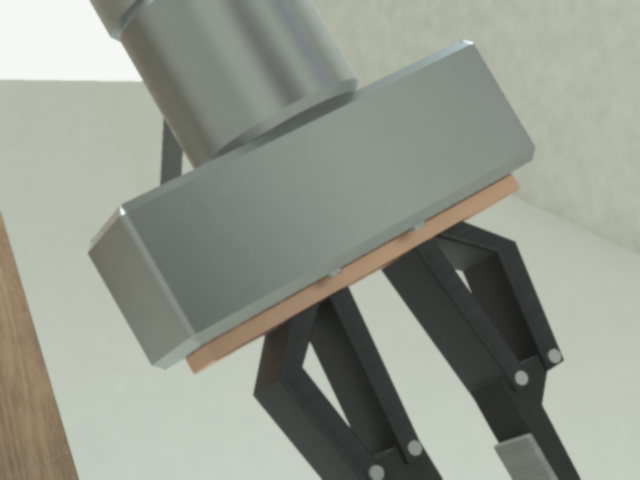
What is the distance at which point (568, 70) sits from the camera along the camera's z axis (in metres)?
4.49

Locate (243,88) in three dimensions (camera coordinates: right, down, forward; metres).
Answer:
(-0.023, -0.045, 0.420)

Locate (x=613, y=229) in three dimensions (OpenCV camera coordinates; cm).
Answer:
(91.9, -3.3, 439.9)

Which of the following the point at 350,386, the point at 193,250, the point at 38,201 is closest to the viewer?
the point at 193,250

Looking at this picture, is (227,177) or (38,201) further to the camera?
(38,201)

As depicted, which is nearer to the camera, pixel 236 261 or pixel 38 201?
pixel 236 261

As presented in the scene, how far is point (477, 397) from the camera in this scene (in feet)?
1.50

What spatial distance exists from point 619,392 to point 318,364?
2.365 ft

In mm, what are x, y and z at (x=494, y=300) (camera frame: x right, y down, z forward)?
(57, 20, 462)

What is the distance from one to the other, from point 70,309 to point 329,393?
749 millimetres

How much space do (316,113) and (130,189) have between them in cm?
410.8

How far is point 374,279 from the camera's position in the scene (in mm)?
3922

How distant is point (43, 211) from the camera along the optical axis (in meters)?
4.22

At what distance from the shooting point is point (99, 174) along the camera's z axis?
181.76 inches

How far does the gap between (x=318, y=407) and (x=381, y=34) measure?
500.4cm

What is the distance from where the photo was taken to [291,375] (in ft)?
1.35

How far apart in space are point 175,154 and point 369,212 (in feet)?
11.54

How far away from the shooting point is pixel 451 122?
1.477 ft

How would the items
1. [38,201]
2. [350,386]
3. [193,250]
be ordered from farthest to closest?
[38,201] → [350,386] → [193,250]

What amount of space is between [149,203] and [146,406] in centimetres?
270.9

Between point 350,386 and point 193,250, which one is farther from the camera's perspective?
point 350,386

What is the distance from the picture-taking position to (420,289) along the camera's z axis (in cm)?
45.1

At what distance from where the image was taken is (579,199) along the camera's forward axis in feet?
14.81
